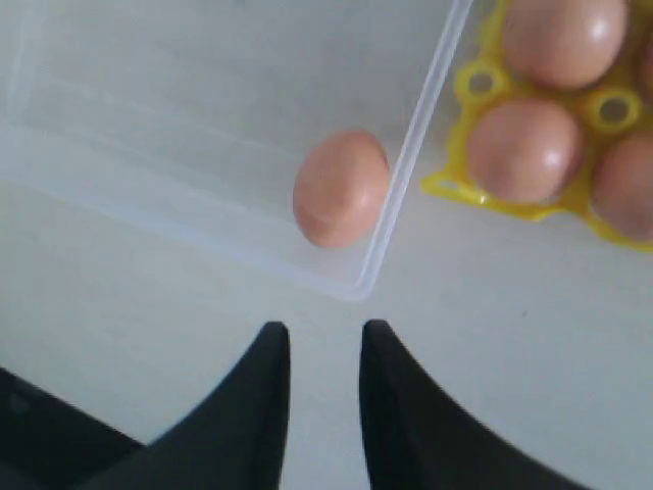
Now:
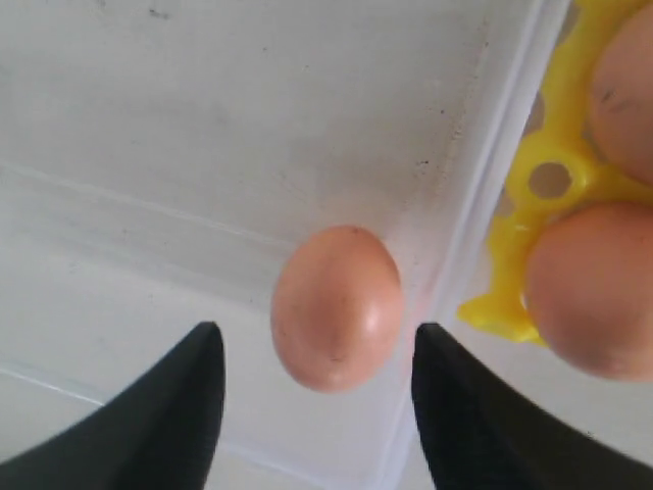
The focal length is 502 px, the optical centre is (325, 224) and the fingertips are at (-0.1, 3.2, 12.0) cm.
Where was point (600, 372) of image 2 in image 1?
[502, 192]
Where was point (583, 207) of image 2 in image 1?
[501, 102]
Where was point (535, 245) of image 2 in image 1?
[474, 127]
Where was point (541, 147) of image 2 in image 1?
[478, 65]
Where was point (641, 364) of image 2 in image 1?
[521, 171]
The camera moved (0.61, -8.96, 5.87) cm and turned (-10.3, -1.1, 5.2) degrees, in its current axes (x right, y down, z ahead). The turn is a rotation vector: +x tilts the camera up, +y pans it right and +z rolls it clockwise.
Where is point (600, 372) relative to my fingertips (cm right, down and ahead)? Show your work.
Same point in image 1: (502, 192)
Lens distortion: small
With the camera's turn undone = (502, 192) rotated by (10.3, 1.1, -5.2) degrees = (511, 82)
Shift in y = 82 - 372 = -290 px
Pixels from centre = 82 - 224 = -142 px
Depth = (focal length * move down - pixels from centre * move ahead) / shift = (502 * (-8.96) - (-142) * 5.87) / (-290) = (-4497.92 - (-833.54)) / (-290) = -3664.38 / (-290) = 12.6 cm
Right of the camera = (x - centre x) * depth / focal length = (600 - 325) * 12.6 / 502 = 6.9 cm
Down from the camera = (y - centre y) * depth / focal length = (372 - 224) * 12.6 / 502 = 3.7 cm
Offset = (right, down, depth) - fingertips = (6.9, 3.7, 12.6) - (-0.1, 3.2, 12.0) = (7.0, 0.5, 0.6) cm
Between the fingers? no
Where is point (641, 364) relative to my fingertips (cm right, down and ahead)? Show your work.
Same point in image 1: (521, 171)
Lens distortion: small
With the camera's turn undone = (521, 171) rotated by (10.3, 1.1, -5.2) degrees = (530, 57)
Shift in y = 57 - 364 = -307 px
Pixels from centre = 57 - 224 = -167 px
Depth = (focal length * move down - pixels from centre * move ahead) / shift = (502 * (-8.96) - (-167) * 5.87) / (-307) = (-4497.92 - (-980.29)) / (-307) = -3517.63 / (-307) = 11.5 cm
Right of the camera = (x - centre x) * depth / focal length = (641 - 325) * 11.5 / 502 = 7.2 cm
Down from the camera = (y - centre y) * depth / focal length = (364 - 224) * 11.5 / 502 = 3.2 cm
Offset = (right, down, depth) - fingertips = (7.2, 3.2, 11.5) - (-0.1, 3.2, 12.0) = (7.3, 0.0, -0.5) cm
Between the fingers? no
